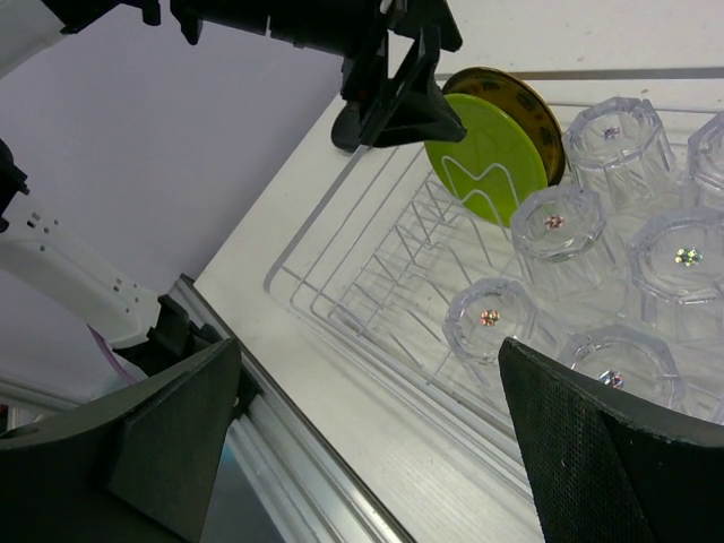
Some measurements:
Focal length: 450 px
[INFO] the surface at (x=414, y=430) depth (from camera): 416 millimetres
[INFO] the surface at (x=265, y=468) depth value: 492 millimetres
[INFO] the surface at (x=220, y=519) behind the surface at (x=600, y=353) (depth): 240 millimetres
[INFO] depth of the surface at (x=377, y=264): 560 millimetres
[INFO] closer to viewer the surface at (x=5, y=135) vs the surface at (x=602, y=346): the surface at (x=602, y=346)
